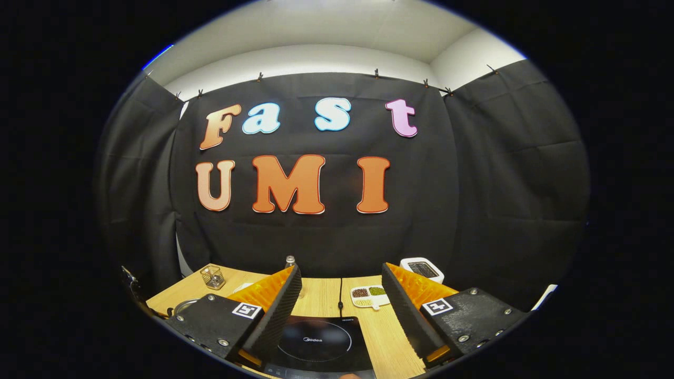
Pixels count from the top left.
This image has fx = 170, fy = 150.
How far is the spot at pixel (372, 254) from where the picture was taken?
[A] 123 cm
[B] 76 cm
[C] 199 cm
[B] 76 cm
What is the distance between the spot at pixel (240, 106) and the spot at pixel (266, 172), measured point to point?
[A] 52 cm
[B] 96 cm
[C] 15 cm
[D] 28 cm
[A] 52 cm
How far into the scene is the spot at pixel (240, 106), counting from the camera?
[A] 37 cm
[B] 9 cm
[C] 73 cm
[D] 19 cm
[C] 73 cm
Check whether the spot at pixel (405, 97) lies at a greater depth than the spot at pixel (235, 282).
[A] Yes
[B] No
[A] Yes
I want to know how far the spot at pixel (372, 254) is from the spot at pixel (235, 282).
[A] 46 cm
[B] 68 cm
[B] 68 cm
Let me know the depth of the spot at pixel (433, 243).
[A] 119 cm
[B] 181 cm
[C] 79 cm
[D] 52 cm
[C] 79 cm
